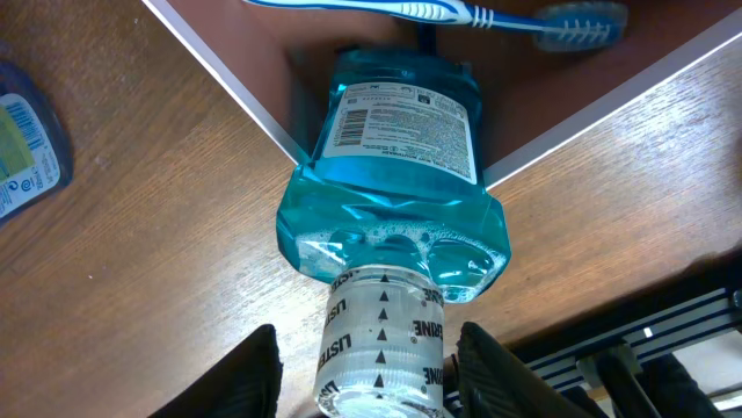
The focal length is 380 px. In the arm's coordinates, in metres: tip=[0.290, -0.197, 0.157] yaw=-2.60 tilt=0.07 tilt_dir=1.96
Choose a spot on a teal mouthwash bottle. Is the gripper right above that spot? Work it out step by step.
Teal mouthwash bottle: pixel (390, 221)
Going straight down, the gripper lands at: (374, 130)
Offset right in the image ≈ 0.006 m
Offset up in the image ≈ 0.019 m (measured in the arm's xy plane; from this camera angle, the point appears below the landing spot)
Image right, in the arm's axes = (cos(yaw), sin(yaw)) = (cos(-2.60), sin(-2.60)) = (-0.857, -0.516)
Image up, in the arm's axes = (-sin(yaw), cos(yaw)) = (0.516, -0.857)
Move = offset right × image right + offset up × image up = 0.006 × (-0.857, -0.516) + 0.019 × (0.516, -0.857) = (0.005, -0.019) m
Goal = tip + move = (0.290, -0.197) + (0.005, -0.019) = (0.295, -0.216) m
Length of the move = √(0.005² + (-0.019)²) = 0.01965 m
Lined up (within 0.02 m)? 0.01965 < 0.02, so yes
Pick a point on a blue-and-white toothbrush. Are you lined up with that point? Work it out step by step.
Blue-and-white toothbrush: pixel (573, 27)
Going straight down, the gripper lands at: (374, 130)
Offset right in the image ≈ 0.088 m
Offset up in the image ≈ 0.064 m
Image right, in the arm's axes = (cos(yaw), sin(yaw)) = (cos(-2.60), sin(-2.60)) = (-0.857, -0.516)
Image up, in the arm's axes = (-sin(yaw), cos(yaw)) = (0.516, -0.857)
Move = offset right × image right + offset up × image up = 0.088 × (-0.857, -0.516) + 0.064 × (0.516, -0.857) = (-0.042, -0.100) m
Goal = tip + move = (0.290, -0.197) + (-0.042, -0.100) = (0.248, -0.297) m
Length of the move = √((-0.042)² + (-0.100)²) = 0.108 m
Lined up (within 0.02 m)? 0.108 ≥ 0.02, so no
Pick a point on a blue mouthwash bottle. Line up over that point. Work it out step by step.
Blue mouthwash bottle: pixel (35, 145)
Going straight down, the gripper lands at: (374, 130)
Offset right in the image ≈ -0.196 m
Offset up in the image ≈ -0.002 m
Image right, in the arm's axes = (cos(yaw), sin(yaw)) = (cos(-2.60), sin(-2.60)) = (-0.857, -0.516)
Image up, in the arm's axes = (-sin(yaw), cos(yaw)) = (0.516, -0.857)
Move = offset right × image right + offset up × image up = -0.196 × (-0.857, -0.516) + (-0.002) × (0.516, -0.857) = (0.167, 0.103) m
Goal = tip + move = (0.290, -0.197) + (0.167, 0.103) = (0.457, -0.094) m
Length of the move = √(0.167² + 0.103²) = 0.196 m
Lined up to begin with (within 0.02 m)? 0.196 ≥ 0.02, so no
